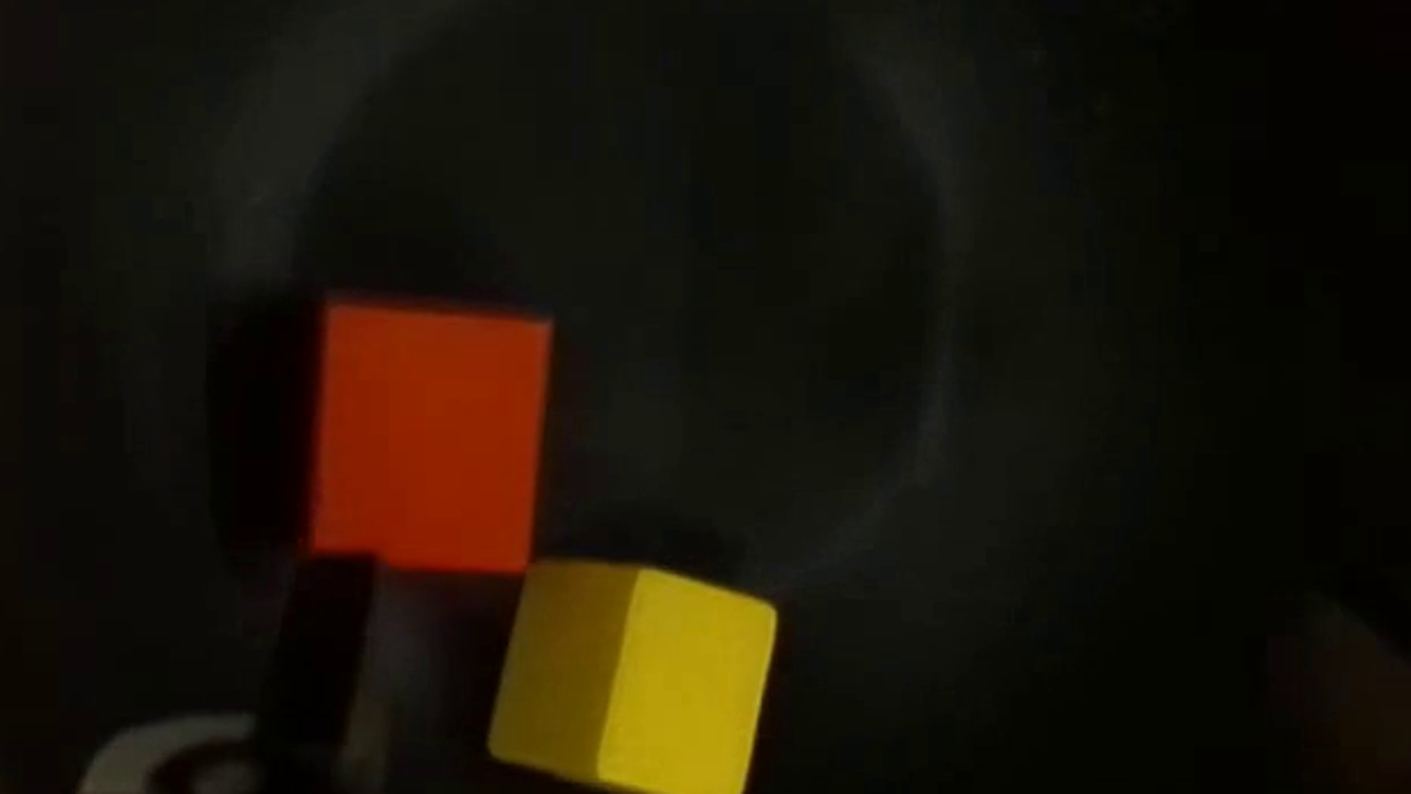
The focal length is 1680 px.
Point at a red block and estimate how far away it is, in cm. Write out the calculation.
Location: (435, 438)
Edge pixels: (414, 570), (437, 308)
Apparent size = √((437 - 414)² + (570 - 308)²) = 263 px
Real size ≈ 3.2 cm
Distance from the camera = focal length · real size / apparent size = 1680 · 3.2 / 263 = 20.4 cm
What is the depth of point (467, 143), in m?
0.214
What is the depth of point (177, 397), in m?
0.208
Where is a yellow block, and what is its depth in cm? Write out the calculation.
Location: (639, 689)
Edge pixels: (508, 651), (760, 709)
Apparent size = √((760 - 508)² + (709 - 651)²) = 259 px
Real size ≈ 3.4 cm
Distance from the camera = focal length · real size / apparent size = 1680 · 3.4 / 259 = 22.1 cm
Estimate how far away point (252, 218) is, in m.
0.209
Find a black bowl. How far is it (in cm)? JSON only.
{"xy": [673, 175], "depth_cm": 22.0}
